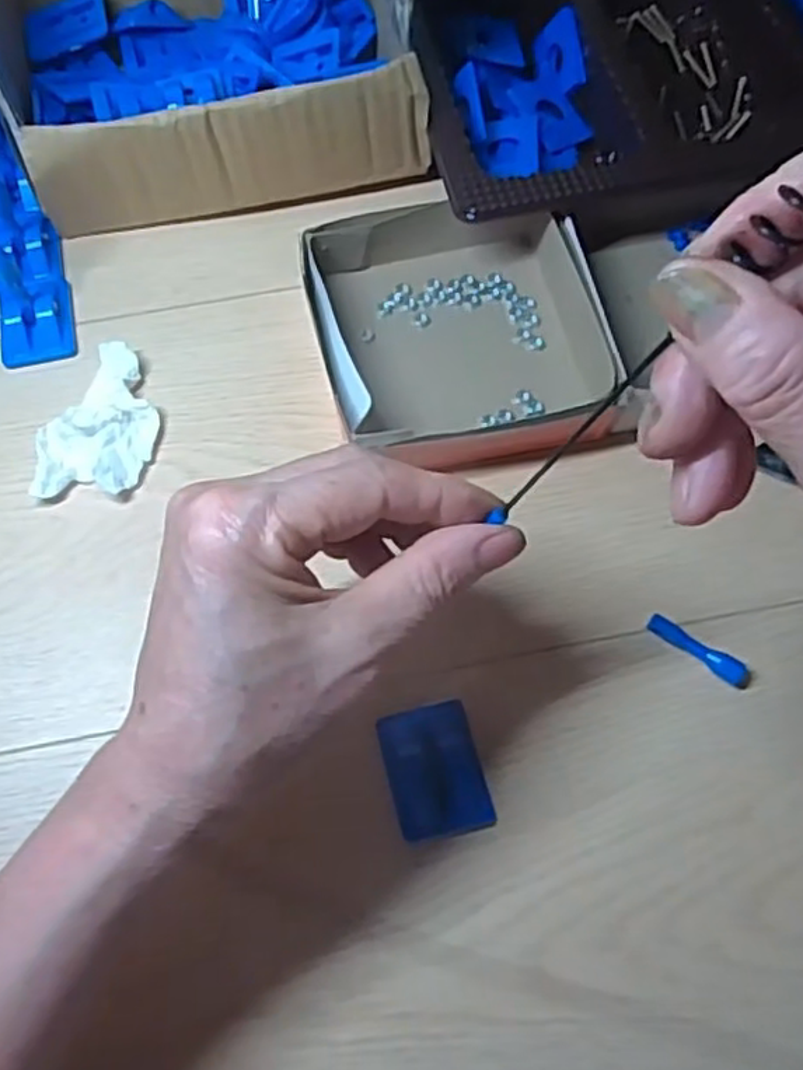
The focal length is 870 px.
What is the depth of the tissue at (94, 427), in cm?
39.1
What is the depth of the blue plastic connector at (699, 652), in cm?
34.2
